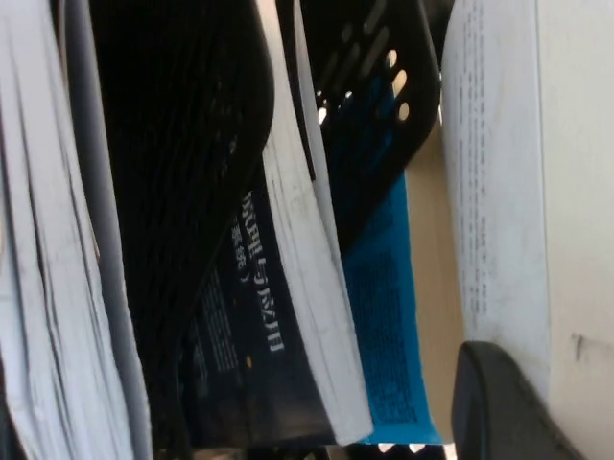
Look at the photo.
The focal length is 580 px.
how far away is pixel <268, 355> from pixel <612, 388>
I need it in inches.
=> 5.1 inches
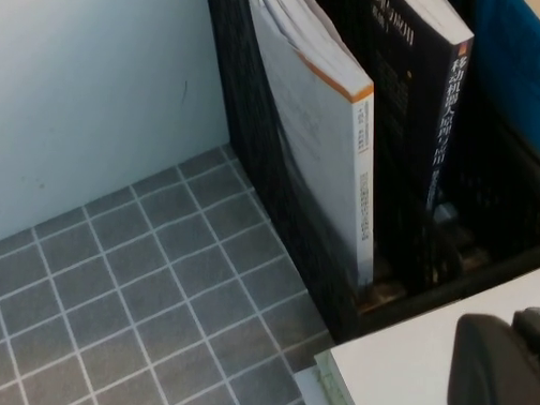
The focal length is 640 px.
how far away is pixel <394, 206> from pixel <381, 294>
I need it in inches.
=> 3.2 inches
